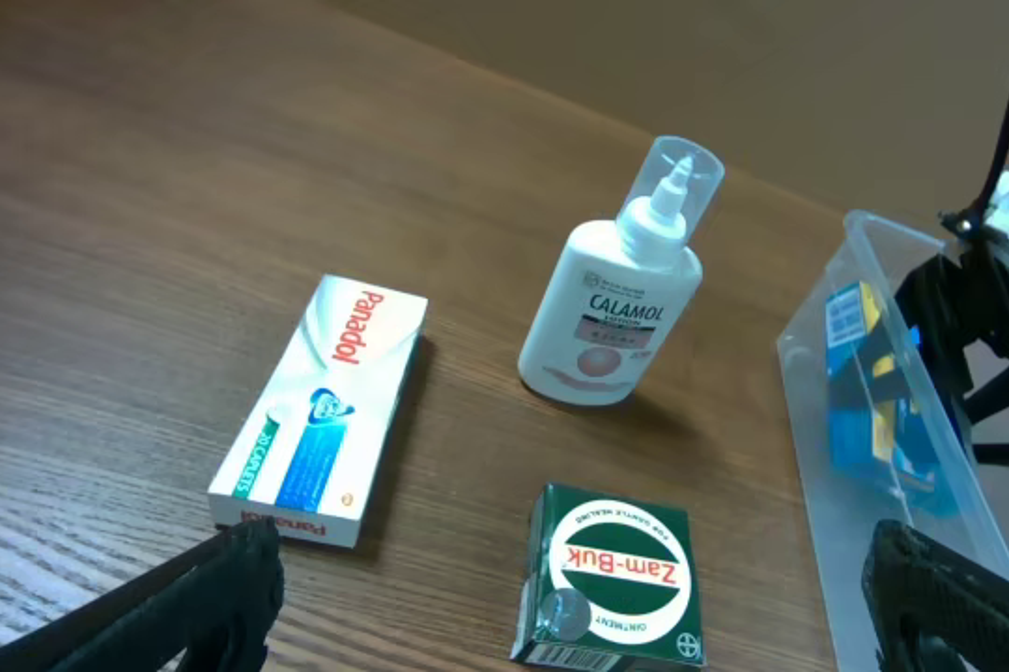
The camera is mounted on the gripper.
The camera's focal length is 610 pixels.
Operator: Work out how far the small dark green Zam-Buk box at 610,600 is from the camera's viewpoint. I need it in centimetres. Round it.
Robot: Approx. 22 cm
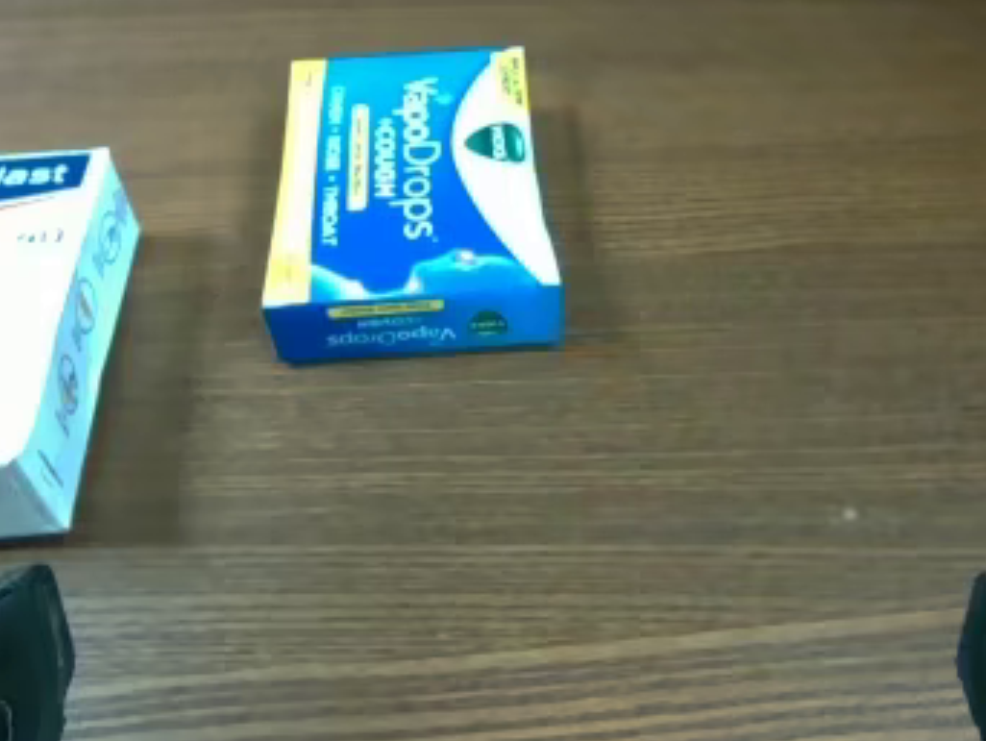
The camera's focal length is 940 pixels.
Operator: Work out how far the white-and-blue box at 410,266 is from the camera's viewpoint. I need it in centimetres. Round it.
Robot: Approx. 26 cm
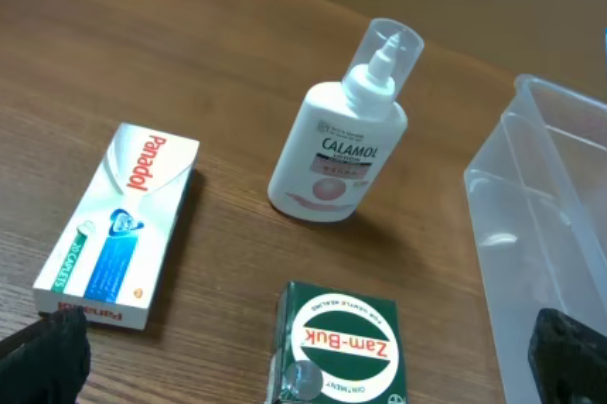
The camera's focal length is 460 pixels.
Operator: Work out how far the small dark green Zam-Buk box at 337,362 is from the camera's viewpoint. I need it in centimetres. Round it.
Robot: Approx. 22 cm
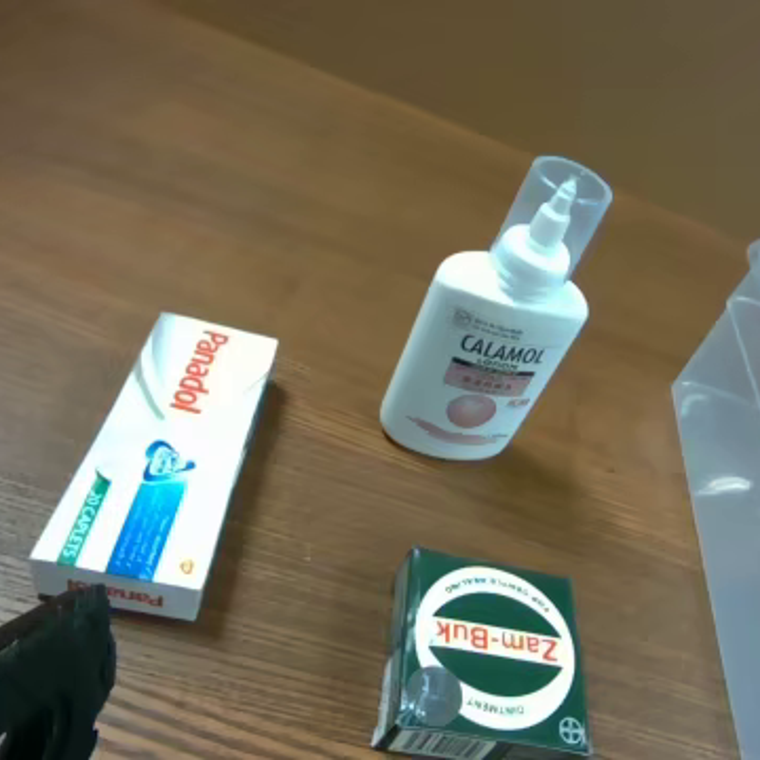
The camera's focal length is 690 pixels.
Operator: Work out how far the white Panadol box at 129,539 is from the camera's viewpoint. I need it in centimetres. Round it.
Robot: Approx. 21 cm
